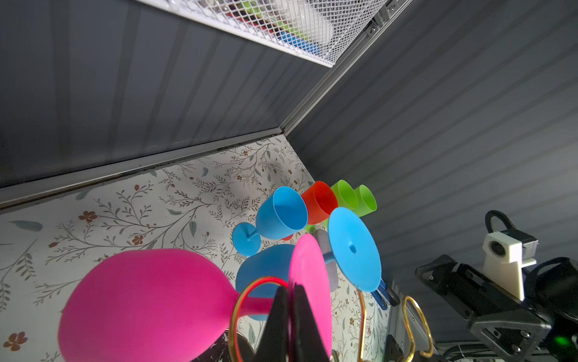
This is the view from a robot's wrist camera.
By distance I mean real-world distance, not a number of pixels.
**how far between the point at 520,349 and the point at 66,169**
27.4 in

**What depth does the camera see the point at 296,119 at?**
31.9 in

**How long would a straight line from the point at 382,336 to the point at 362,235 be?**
23.3 in

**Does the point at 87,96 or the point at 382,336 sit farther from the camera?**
The point at 382,336

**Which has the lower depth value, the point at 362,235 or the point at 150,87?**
The point at 362,235

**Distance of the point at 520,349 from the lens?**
9.9 in

